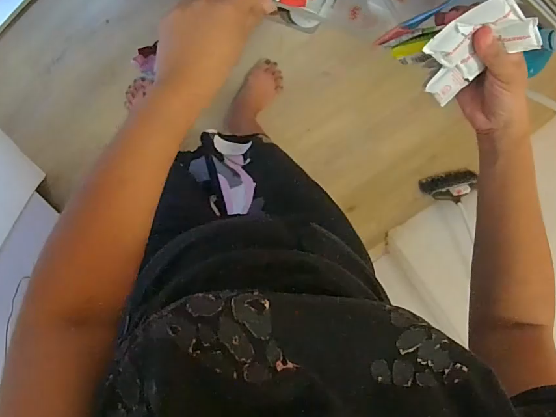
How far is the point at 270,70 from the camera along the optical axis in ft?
3.54

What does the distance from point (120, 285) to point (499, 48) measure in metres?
0.33

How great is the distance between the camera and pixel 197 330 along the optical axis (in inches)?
6.93

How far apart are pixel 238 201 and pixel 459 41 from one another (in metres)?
0.44

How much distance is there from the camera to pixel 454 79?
0.30 meters

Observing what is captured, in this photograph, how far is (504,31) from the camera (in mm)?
252

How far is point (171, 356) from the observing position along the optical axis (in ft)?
0.54

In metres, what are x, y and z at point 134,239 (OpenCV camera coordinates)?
(-0.100, 0.020, 0.267)

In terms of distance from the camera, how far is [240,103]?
1.09 metres

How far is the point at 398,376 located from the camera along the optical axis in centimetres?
18.1

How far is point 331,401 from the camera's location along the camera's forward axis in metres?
0.16

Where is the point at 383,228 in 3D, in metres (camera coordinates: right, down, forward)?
(0.392, 0.071, 1.452)

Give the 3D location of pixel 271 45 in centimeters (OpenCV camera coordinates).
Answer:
(-1.7, -45.8, 105.8)

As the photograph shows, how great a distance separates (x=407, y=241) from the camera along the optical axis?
4.735ft
